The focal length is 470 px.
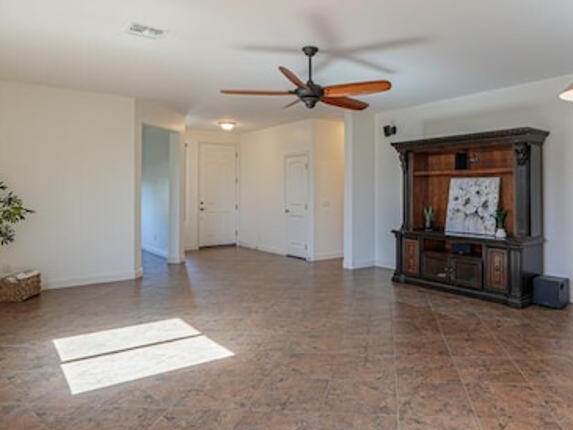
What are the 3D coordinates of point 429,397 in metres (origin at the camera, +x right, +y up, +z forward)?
(0.93, -1.17, 2.96)

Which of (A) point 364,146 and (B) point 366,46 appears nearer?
(B) point 366,46

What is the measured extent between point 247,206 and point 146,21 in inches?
281

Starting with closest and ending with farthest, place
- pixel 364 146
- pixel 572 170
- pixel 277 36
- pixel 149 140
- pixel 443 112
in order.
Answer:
pixel 277 36 < pixel 572 170 < pixel 443 112 < pixel 364 146 < pixel 149 140

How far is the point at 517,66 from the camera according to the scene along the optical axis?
183 inches

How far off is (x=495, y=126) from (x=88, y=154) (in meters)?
5.51

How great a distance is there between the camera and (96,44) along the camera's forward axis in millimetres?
4543

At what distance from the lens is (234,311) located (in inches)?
207

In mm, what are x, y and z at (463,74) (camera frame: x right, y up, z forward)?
(2043, 1616, 5029)

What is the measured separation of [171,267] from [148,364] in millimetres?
4581

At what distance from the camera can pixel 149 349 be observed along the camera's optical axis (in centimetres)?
416

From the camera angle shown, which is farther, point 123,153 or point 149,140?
point 149,140

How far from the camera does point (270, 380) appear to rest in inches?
133

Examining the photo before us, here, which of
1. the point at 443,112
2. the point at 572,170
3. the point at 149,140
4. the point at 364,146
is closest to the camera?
the point at 572,170

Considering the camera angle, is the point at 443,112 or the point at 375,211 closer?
the point at 443,112

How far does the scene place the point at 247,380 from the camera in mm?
3391

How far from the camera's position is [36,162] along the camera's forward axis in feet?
21.3

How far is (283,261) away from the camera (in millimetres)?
8729

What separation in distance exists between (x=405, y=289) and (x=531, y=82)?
10.2 feet

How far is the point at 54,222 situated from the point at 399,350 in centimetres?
493

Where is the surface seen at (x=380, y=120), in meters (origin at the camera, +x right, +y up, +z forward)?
(1.62, 1.61, 7.66)

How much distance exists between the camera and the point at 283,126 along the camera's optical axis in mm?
9488

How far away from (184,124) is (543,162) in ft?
20.1
